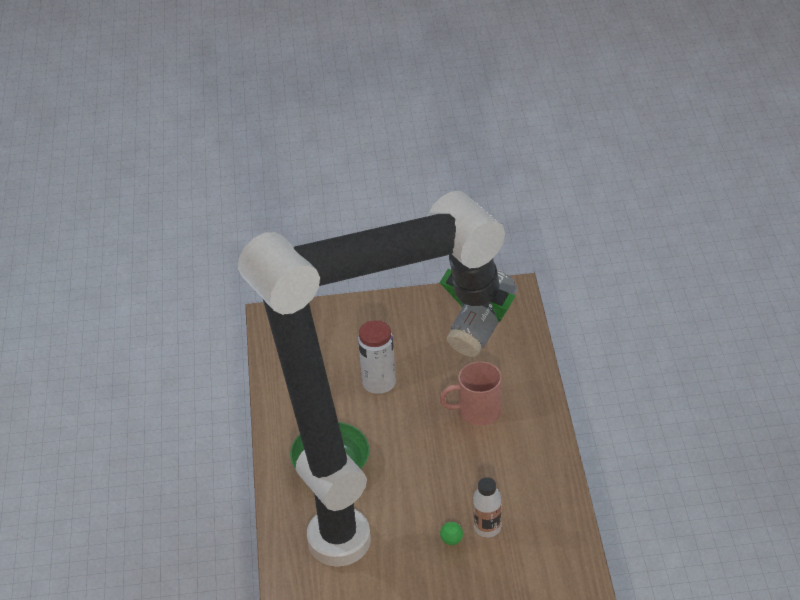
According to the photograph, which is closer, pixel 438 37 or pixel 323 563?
pixel 323 563

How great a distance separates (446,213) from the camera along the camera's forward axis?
2.302 m

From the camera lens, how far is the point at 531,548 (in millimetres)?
2646

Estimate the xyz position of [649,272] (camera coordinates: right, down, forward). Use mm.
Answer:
(666, -73, 4141)

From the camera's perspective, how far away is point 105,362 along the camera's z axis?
13.116 feet

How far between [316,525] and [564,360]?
140.3cm

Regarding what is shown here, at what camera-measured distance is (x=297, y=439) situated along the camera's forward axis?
2.801 meters

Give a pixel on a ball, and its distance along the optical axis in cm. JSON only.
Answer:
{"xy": [451, 533], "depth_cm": 263.3}

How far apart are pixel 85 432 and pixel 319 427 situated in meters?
1.566

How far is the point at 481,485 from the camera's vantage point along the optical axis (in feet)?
8.541

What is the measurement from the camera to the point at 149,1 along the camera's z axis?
520.4 cm

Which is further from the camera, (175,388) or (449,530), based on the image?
(175,388)

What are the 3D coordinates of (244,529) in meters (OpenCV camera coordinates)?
(-0.360, 0.531, 3.588)

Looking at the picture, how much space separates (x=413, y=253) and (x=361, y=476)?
1.476 feet

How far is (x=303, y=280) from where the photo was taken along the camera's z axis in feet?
7.123

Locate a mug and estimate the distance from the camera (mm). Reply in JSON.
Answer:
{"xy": [477, 393], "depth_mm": 2791}

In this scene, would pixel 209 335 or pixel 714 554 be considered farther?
pixel 209 335

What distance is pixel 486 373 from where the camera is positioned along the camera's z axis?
2.860 m

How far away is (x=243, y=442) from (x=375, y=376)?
0.982m
